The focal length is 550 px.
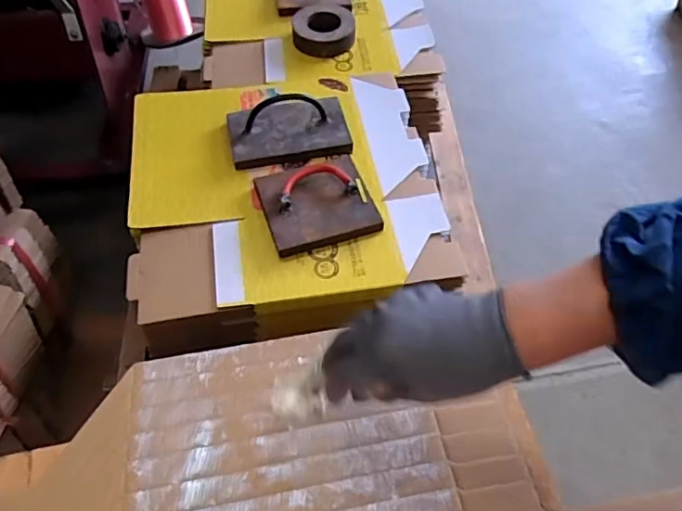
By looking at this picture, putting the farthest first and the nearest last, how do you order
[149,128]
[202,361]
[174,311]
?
[149,128] > [174,311] > [202,361]

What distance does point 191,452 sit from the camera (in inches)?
17.99

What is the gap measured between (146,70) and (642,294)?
6.187 feet

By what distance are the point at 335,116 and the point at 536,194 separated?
79.2 centimetres

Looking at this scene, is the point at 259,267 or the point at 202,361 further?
the point at 259,267

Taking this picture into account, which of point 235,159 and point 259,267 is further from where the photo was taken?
point 235,159

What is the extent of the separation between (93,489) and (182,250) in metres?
0.604

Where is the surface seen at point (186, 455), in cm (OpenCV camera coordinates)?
(-12.6, 16.4, 45.6)

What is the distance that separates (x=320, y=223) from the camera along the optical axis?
100.7 centimetres

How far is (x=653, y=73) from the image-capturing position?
207.6 centimetres

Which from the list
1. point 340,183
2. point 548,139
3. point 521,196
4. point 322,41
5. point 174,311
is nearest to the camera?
point 174,311

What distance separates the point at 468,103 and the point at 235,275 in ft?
4.121

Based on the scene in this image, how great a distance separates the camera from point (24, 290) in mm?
1009

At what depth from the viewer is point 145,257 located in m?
0.997

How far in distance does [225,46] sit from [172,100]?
297mm

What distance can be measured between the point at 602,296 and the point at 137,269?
83.1 cm

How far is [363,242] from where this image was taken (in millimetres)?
1007

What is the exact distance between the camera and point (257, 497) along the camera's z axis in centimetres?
43.2

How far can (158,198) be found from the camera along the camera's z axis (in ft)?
3.466

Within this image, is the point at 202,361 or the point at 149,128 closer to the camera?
the point at 202,361

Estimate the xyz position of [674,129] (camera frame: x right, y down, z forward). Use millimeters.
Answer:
(1134, -431, 1883)

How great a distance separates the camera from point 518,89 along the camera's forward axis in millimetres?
1996

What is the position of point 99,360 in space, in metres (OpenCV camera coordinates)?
(-0.587, 0.254, 1.345)
